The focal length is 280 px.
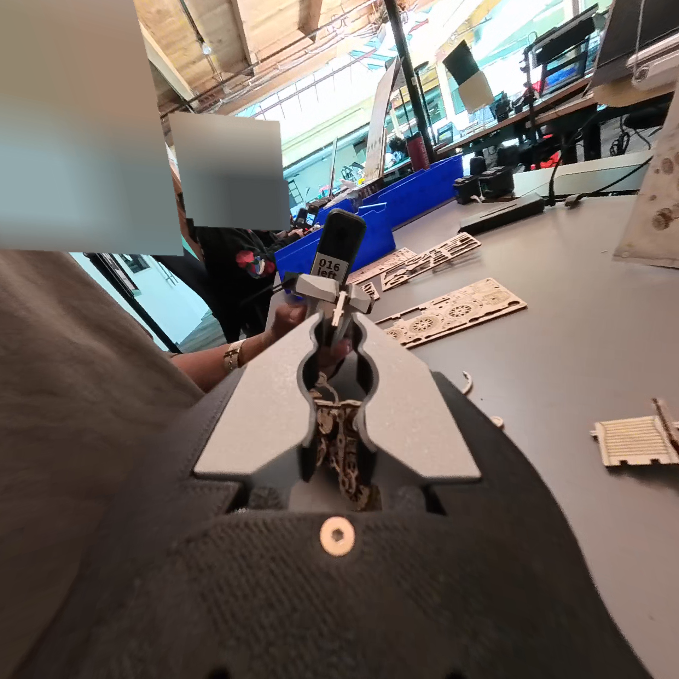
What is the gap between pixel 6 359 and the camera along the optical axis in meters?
0.176

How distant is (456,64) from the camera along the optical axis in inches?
87.42

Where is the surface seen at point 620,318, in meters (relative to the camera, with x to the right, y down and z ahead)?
(0.220, -0.017, 0.223)

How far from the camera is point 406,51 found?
4.445 ft

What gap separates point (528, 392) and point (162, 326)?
4836 mm

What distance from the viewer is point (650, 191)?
23.9 centimetres

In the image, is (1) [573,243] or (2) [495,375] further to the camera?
(1) [573,243]

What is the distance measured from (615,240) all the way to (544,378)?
0.232 meters

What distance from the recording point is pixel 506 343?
255 millimetres

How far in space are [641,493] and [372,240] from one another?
604 millimetres

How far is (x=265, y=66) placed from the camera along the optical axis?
493.8 cm

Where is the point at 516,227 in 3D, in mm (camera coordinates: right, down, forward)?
(290, -183, 466)

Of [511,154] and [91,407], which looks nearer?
[91,407]

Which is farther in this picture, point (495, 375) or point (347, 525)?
point (495, 375)

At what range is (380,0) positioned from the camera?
15.909 feet

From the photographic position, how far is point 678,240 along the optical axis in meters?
0.229

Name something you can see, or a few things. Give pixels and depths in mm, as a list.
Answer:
- wooden model assembly [332,433]: 208 mm
- slatted panel [635,441]: 145 mm

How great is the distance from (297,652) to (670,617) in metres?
0.152
